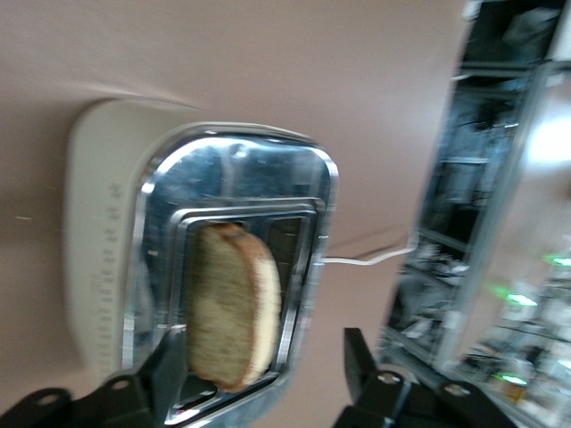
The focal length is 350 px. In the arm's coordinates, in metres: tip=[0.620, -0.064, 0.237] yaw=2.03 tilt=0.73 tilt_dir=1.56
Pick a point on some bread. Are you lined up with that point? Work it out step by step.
Bread: at (230, 304)
Where the gripper would land if it went straight down: (210, 288)
Error right in the picture ≈ 0.006 m
Error up in the picture ≈ -0.008 m
Picture right, in the arm's axes = (cos(yaw), sin(yaw)) = (cos(2.03), sin(2.03)) = (-0.443, 0.896)
Picture up, in the arm's axes = (-sin(yaw), cos(yaw)) = (-0.896, -0.443)
Move = error right · picture right + error up · picture up = 0.006 · (-0.443, 0.896) + (-0.008) · (-0.896, -0.443) = (0.005, 0.009) m
New position = tip + move = (0.620, -0.064) + (0.005, 0.009) = (0.625, -0.055) m
Distance to move = √(0.005² + 0.009²) = 0.010 m
Lined up (within 0.02 m)? 0.010 < 0.02, so yes
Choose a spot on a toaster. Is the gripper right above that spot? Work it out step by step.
Toaster: at (177, 259)
Where the gripper would land if it went straight down: (210, 288)
Error right in the picture ≈ -0.014 m
Error up in the picture ≈ 0.022 m
Picture right, in the arm's axes = (cos(yaw), sin(yaw)) = (cos(2.03), sin(2.03)) = (-0.443, 0.896)
Picture up, in the arm's axes = (-sin(yaw), cos(yaw)) = (-0.896, -0.443)
Move = error right · picture right + error up · picture up = -0.014 · (-0.443, 0.896) + 0.022 · (-0.896, -0.443) = (-0.014, -0.022) m
New position = tip + move = (0.620, -0.064) + (-0.014, -0.022) = (0.606, -0.086) m
Distance to move = √((-0.014)² + (-0.022)²) = 0.026 m
Lined up (within 0.02 m)? 0.026 ≥ 0.02, so no
